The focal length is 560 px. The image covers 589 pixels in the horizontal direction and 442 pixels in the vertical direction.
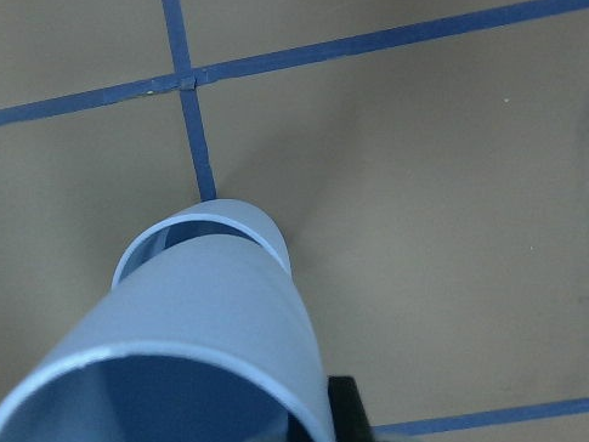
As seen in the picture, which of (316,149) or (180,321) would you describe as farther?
(316,149)

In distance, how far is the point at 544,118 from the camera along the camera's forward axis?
316 millimetres

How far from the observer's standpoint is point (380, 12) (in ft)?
1.01

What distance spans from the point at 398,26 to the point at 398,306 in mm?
164

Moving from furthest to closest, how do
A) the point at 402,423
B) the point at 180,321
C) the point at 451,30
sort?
the point at 402,423, the point at 451,30, the point at 180,321

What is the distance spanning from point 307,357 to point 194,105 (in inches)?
8.43

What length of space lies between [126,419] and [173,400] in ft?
0.06

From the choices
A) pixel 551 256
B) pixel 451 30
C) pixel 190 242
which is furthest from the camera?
pixel 551 256

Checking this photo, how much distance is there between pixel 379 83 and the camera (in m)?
0.32

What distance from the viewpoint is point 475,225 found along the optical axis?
13.03 inches

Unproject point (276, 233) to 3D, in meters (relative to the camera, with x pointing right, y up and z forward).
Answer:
(-0.010, -0.007, 0.310)

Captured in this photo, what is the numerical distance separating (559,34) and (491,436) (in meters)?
0.24

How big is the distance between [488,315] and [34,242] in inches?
11.11

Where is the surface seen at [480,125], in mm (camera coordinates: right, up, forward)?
(105, 54, 318)

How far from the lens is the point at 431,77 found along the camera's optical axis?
314 millimetres

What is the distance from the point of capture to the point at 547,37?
30.7 centimetres

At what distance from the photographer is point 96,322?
0.13m

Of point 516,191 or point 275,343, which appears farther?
point 516,191

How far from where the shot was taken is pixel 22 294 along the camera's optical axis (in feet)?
1.16

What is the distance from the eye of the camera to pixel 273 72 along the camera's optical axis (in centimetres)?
31.8

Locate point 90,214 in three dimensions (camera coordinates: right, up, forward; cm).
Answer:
(-12.5, 0.4, 34.1)

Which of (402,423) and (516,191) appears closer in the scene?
(516,191)

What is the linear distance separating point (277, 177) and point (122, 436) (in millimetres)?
187
